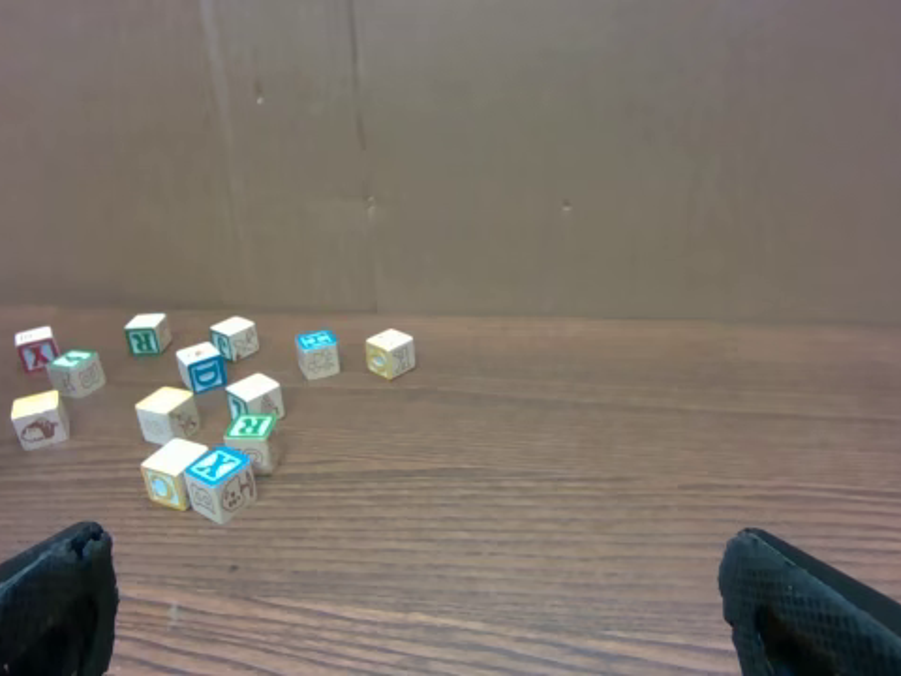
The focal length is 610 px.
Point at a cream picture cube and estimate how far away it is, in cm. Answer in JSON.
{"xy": [38, 412], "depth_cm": 44.1}
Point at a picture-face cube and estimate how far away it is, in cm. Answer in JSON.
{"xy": [167, 414], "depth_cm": 43.4}
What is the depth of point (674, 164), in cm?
54.8
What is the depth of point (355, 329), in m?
0.620
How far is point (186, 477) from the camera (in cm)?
36.7
